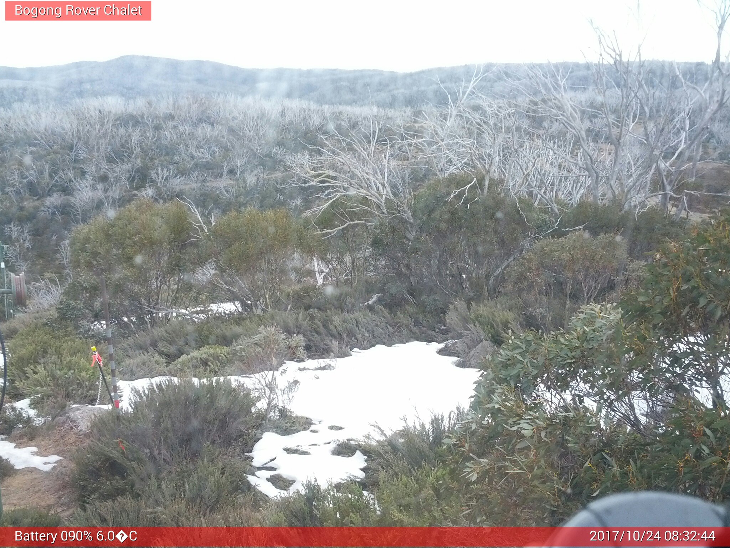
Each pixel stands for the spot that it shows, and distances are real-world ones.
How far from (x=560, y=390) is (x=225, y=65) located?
175ft

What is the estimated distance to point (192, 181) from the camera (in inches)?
1233

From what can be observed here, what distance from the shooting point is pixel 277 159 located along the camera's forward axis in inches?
1282

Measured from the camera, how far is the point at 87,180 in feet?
96.9

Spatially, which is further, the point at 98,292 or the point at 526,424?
the point at 98,292

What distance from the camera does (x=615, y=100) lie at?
21.0 meters

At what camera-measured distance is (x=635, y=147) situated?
1612 centimetres

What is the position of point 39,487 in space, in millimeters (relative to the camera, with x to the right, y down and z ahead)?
(-2574, 1684, 4285)

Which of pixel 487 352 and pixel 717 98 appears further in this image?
pixel 717 98

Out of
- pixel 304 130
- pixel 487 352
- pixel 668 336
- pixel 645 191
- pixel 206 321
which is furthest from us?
pixel 304 130

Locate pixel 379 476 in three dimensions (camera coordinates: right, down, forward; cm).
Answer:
(9, 131, 352)

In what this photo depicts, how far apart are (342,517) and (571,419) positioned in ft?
4.40

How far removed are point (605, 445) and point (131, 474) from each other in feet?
10.2

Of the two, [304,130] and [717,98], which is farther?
[304,130]

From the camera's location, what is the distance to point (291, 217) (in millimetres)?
11219

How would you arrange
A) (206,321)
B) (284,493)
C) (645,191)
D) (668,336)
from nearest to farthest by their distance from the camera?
1. (668,336)
2. (284,493)
3. (206,321)
4. (645,191)

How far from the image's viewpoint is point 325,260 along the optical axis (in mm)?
11586

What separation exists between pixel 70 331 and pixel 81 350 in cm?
225

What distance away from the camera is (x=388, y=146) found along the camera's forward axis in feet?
38.9

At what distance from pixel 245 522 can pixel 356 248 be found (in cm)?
856

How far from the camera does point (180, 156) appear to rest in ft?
110

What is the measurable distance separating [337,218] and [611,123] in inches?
250

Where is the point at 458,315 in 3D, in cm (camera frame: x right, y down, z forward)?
(136, 61, 792)
